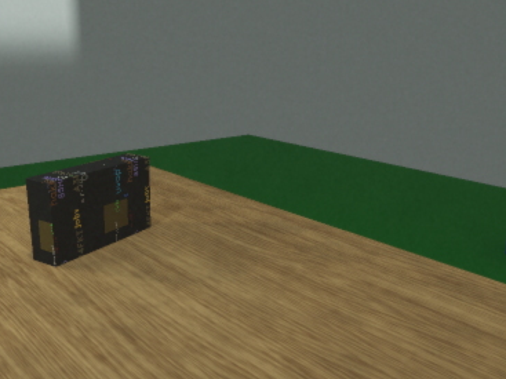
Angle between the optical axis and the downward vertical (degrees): 75
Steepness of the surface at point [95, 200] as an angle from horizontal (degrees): 90
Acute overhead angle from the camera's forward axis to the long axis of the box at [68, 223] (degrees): 29
